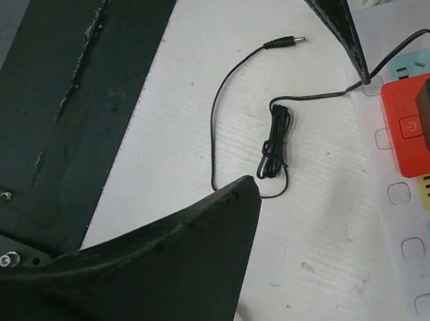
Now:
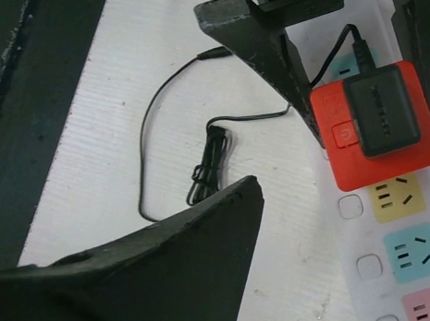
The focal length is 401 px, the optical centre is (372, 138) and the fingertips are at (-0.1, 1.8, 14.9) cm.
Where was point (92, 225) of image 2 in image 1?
[160, 193]
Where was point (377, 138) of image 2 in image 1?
out of view
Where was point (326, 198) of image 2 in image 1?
[376, 184]
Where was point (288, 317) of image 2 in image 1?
[331, 290]
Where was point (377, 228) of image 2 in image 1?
[422, 214]
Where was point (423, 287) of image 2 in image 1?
out of view
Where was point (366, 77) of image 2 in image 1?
out of view
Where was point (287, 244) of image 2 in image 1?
[334, 224]
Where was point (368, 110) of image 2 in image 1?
out of view
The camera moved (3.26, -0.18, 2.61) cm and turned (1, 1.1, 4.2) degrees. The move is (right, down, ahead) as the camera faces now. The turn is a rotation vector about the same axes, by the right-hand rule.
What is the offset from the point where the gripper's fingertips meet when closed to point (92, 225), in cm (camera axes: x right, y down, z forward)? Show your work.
Same point in image 1: (160, 193)
Lens distortion: small
Without the rotation = (160, 193) rotated by (-1, -1.1, -4.2) degrees = (154, 217)
Shift in x = 154 − 92 = 62 px
Pixels from centre = 154 − 372 = -218 px
Depth = (focal length × move right − pixels from centre × move ahead) / shift = (401 × 3.26 − (-218) × 2.61) / 62 = (1307.26 − (-568.98)) / 62 = 1876.24 / 62 = 30.3 cm
Right of the camera ≈ -21.4 cm
Down from the camera ≈ 6.7 cm
Offset = (right, down, depth) − fingertips = (-21.4, 6.7, 30.3) − (-0.1, 1.8, 14.9) = (-21.3, 4.9, 15.4) cm
Would the fingertips close on that exact spot? no
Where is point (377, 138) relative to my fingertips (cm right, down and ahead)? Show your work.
Same point in image 1: out of view, so can't triangulate
Estimated depth ≈ 16.4 cm
Right of the camera = (x − centre x) × depth / focal length = (377 − 372) × 16.4 / 401 = 0.2 cm
Down from the camera = (y − centre y) × depth / focal length = (138 − 138) × 16.4 / 401 = 0.0 cm
Offset = (right, down, depth) − fingertips = (0.2, 0.0, 16.4) − (-0.1, 1.8, 14.9) = (0.3, -1.8, 1.5) cm
Would the fingertips close on that exact spot? no
